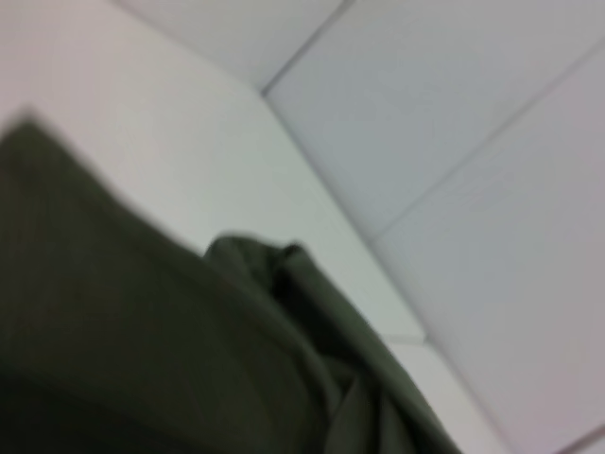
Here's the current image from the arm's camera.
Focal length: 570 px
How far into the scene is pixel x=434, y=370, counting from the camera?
I'd say 0.741 m.
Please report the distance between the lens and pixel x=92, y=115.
Depth: 0.562 m.
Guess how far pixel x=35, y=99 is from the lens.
0.509 m from the camera.
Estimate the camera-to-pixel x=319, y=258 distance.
Estimated at 0.723 m.
